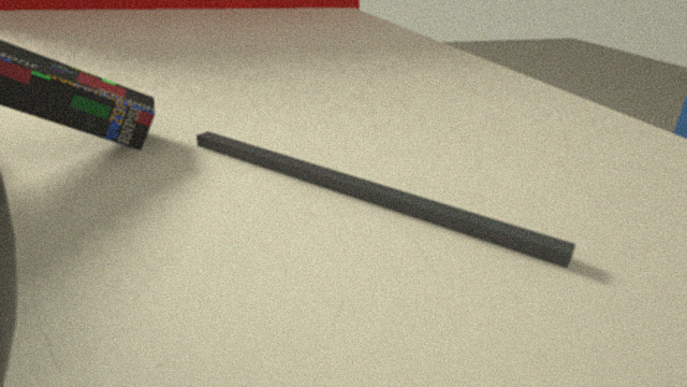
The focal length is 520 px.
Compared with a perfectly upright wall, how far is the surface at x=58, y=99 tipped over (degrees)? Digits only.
0

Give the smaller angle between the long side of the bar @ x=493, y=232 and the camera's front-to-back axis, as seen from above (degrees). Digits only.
57

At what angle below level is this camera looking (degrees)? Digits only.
27

